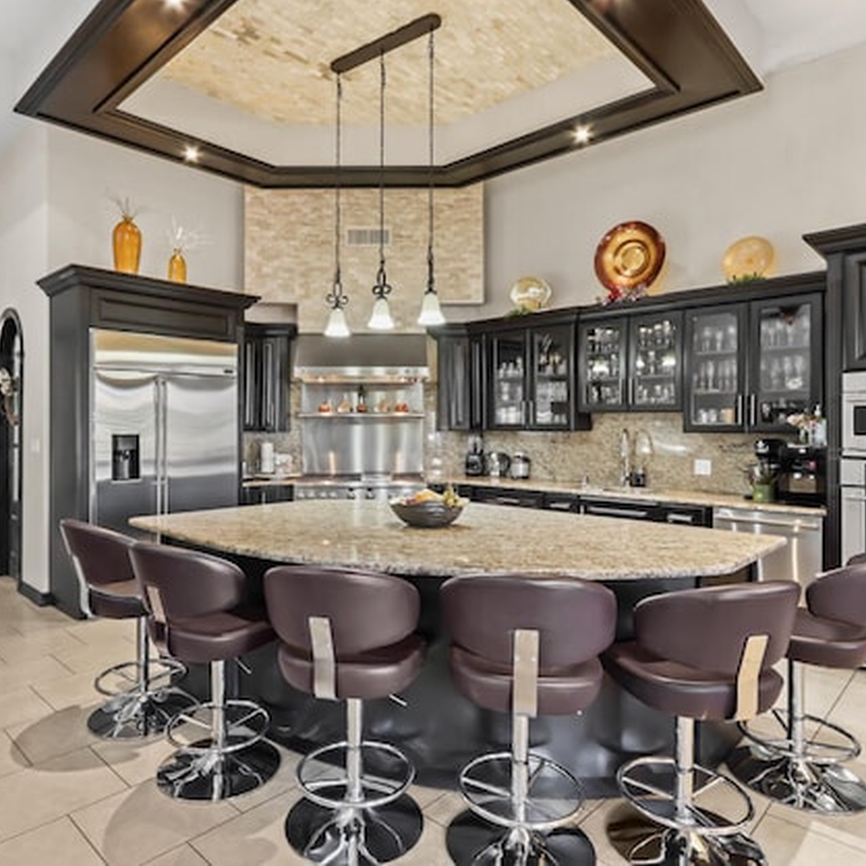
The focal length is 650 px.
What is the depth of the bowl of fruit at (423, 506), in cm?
305.1
